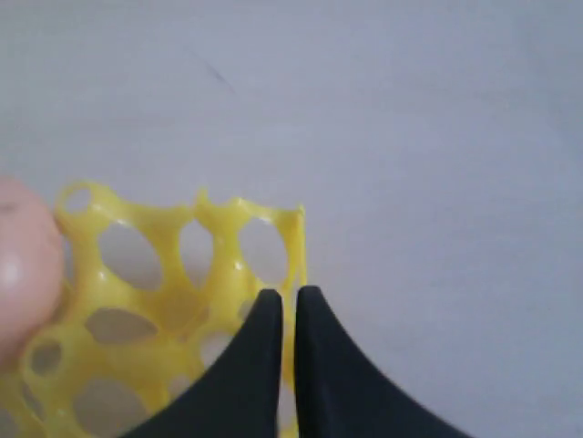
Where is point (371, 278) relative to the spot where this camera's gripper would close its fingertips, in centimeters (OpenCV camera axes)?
(3.3, -0.1, 6.1)

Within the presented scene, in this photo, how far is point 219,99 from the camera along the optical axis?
23.2 cm

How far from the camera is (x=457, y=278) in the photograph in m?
0.18

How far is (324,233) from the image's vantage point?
0.632ft

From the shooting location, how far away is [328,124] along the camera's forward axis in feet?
0.71

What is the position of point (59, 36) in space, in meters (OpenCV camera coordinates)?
(-0.134, -0.095, 0.263)

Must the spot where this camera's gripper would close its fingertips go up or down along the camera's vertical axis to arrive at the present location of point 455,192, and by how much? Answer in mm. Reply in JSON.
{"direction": "up", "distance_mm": 35}

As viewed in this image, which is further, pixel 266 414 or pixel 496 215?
pixel 496 215

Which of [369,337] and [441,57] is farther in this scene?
[441,57]

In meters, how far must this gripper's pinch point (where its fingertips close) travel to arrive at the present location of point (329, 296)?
0.06

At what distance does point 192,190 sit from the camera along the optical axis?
0.685 feet

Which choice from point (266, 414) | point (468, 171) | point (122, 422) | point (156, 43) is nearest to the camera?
point (266, 414)

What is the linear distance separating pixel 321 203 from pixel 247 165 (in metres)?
0.04

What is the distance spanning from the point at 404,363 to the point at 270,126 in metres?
0.12

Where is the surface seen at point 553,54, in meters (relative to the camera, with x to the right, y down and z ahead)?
(0.129, -0.072, 0.222)

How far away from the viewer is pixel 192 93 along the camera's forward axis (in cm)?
23.5

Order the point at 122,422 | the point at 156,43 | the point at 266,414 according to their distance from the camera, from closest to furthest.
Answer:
the point at 266,414
the point at 122,422
the point at 156,43

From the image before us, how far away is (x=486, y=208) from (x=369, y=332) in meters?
0.07

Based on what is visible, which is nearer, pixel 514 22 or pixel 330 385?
pixel 330 385

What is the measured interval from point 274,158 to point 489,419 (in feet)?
0.44

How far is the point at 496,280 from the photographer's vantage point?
0.17 metres

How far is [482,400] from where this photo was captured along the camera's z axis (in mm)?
157

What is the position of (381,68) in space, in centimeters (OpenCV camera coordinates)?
(4.6, -6.7, 23.0)

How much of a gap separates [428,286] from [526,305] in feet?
0.12

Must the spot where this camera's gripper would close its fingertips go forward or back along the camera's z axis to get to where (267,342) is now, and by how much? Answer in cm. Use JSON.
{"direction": "back", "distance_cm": 3.2}

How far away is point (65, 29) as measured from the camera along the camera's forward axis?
0.27 meters

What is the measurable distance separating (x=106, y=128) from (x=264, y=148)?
0.08 meters
